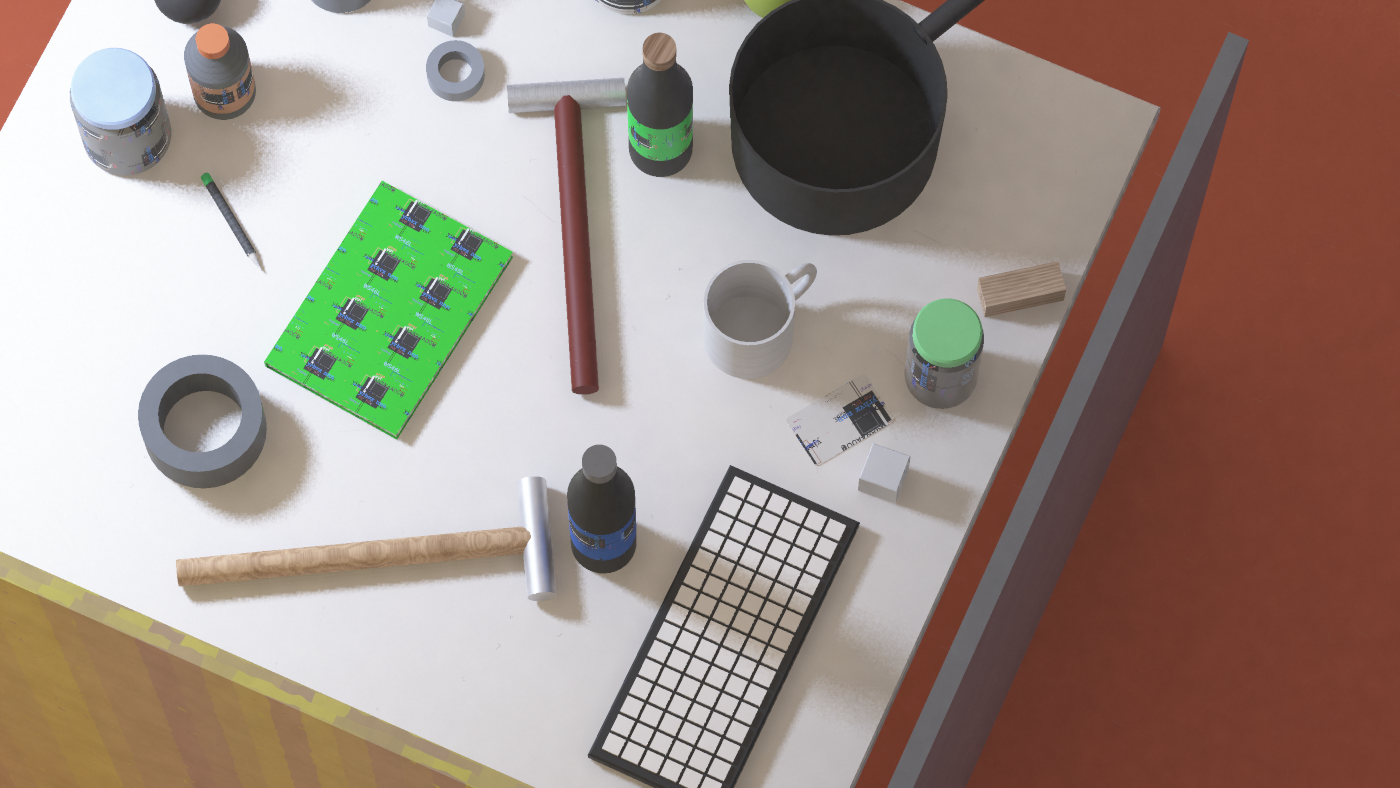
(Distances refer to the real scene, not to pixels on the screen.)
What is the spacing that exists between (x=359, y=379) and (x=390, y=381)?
0.094 ft

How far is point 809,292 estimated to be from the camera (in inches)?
169.10

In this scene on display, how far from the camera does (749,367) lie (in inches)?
166.82

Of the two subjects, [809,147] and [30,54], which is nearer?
[809,147]

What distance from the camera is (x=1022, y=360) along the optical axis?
4273 mm

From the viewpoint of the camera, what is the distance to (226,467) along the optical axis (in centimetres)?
419.2

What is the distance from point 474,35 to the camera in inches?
172.45

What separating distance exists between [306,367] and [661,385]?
12.84 inches

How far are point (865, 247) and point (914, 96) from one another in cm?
15.8

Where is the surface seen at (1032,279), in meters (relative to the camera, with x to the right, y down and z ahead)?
(0.306, -0.105, 4.270)

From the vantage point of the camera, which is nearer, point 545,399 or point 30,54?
point 545,399

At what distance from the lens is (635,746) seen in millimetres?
4133

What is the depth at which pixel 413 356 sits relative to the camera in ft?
13.972

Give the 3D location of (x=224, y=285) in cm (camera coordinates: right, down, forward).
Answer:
(-44.0, -10.0, 429.6)

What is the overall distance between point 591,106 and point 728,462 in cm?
36.9

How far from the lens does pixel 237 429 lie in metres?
4.198

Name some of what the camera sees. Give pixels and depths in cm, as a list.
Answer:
- bottle (602, 512): 405.8 cm
